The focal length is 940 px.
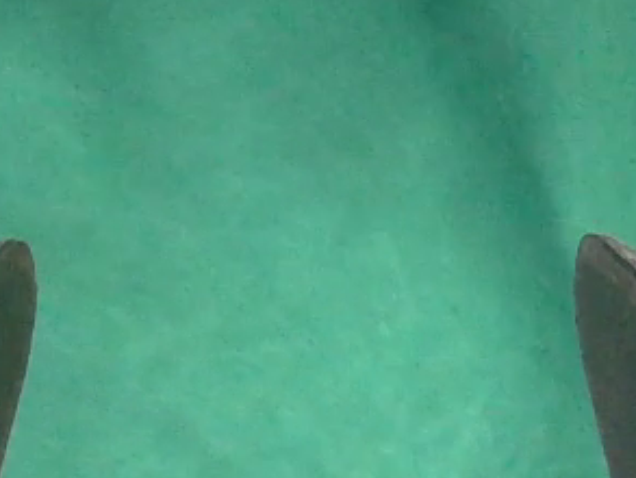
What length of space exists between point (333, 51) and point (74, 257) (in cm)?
8.2

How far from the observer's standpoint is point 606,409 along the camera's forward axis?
0.136 metres

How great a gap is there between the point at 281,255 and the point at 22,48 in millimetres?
71

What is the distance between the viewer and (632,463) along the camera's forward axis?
0.125 m

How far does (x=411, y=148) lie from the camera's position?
19.3 cm

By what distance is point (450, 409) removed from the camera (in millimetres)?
233

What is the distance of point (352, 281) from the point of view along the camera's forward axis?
0.702ft

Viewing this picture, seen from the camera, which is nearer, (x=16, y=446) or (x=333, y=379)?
(x=333, y=379)

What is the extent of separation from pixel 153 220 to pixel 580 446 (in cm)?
11.7

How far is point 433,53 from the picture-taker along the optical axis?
180mm

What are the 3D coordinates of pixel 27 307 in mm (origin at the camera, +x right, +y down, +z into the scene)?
(-45, 10, 147)

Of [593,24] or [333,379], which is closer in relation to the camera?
[593,24]

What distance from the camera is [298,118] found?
0.631ft

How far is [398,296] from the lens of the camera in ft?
0.706

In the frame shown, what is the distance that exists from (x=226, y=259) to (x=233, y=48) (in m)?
0.052

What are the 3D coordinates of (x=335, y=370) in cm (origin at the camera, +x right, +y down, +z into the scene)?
(0.4, 3.1, 23.0)

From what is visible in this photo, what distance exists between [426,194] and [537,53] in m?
0.039

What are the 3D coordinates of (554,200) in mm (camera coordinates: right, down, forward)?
(49, -8, 196)

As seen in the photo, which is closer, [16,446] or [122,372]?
[122,372]

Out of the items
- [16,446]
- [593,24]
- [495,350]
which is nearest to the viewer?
[593,24]

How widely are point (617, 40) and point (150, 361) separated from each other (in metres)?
0.134

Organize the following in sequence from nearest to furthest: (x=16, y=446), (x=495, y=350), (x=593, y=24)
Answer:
(x=593, y=24), (x=495, y=350), (x=16, y=446)

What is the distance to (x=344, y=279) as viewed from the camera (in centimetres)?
21.4
